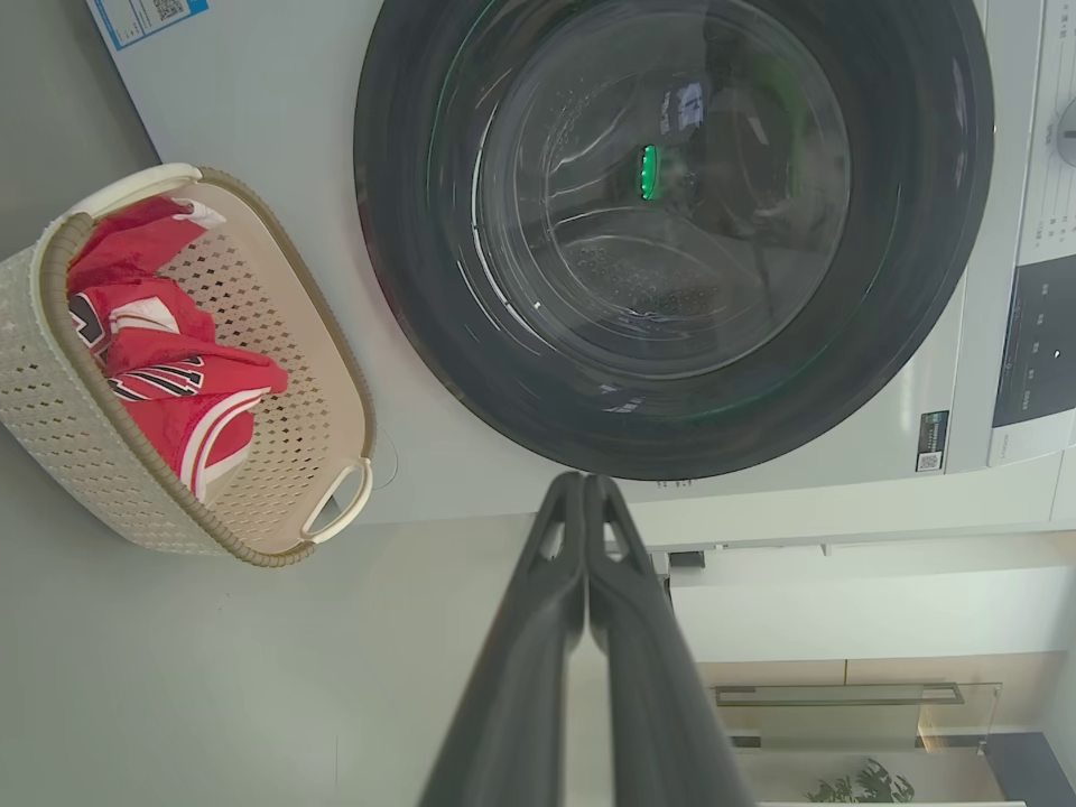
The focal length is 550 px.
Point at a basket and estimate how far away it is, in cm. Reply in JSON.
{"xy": [28, 365], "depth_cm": 31.0}
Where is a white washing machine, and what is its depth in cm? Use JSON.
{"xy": [735, 220], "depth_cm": 49.6}
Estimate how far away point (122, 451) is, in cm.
33.5
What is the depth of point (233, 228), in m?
0.447
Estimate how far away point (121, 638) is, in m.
0.414
